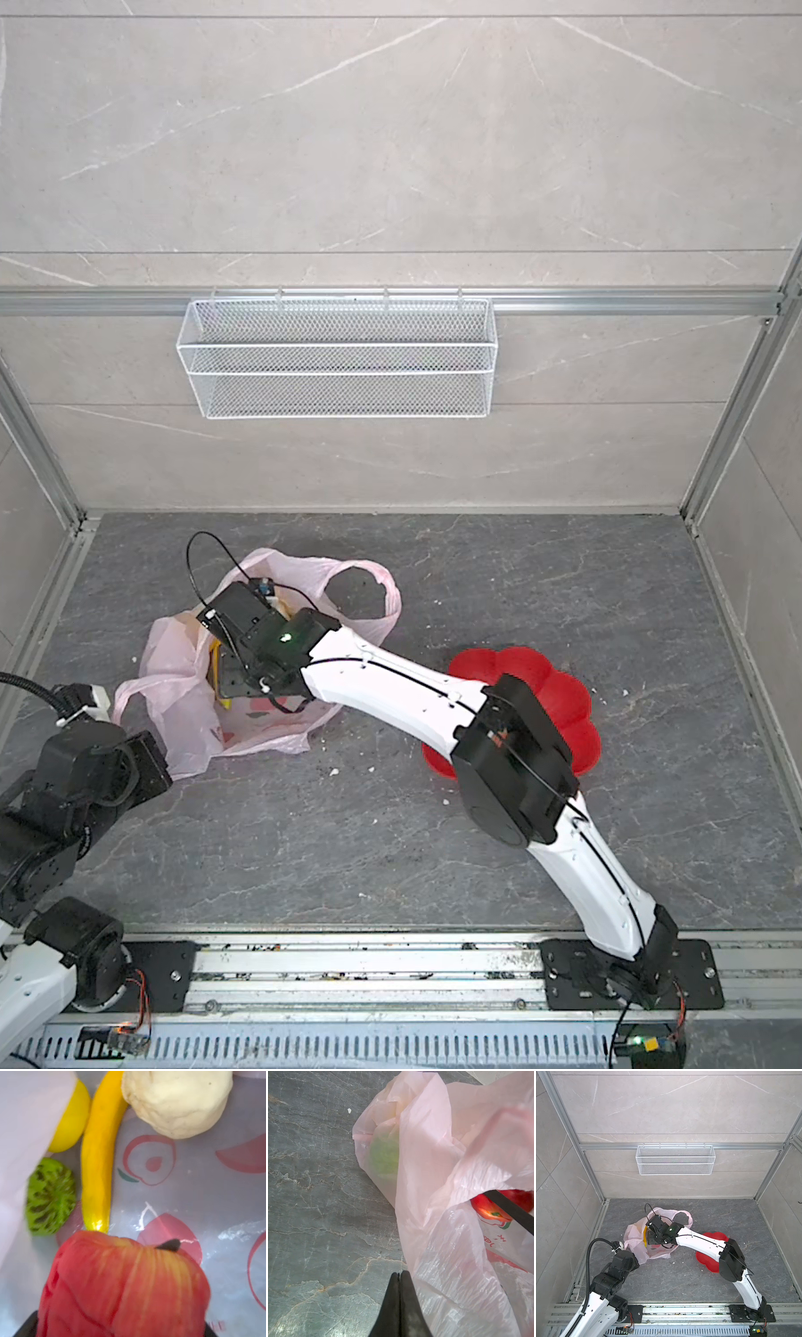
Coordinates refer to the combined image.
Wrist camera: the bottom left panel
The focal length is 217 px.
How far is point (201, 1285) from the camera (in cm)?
7.6
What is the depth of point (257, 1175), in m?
0.175
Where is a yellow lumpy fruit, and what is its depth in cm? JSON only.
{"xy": [70, 1121], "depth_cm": 18.9}
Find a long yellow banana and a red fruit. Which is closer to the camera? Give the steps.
Long yellow banana: pixel (99, 1146), depth: about 19.6 cm
Red fruit: pixel (123, 1306), depth: about 6.7 cm
Depths: 6.7 < 19.6
Answer: red fruit
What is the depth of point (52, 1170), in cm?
19.4
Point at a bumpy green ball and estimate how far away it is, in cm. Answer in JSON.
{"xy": [51, 1202], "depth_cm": 19.0}
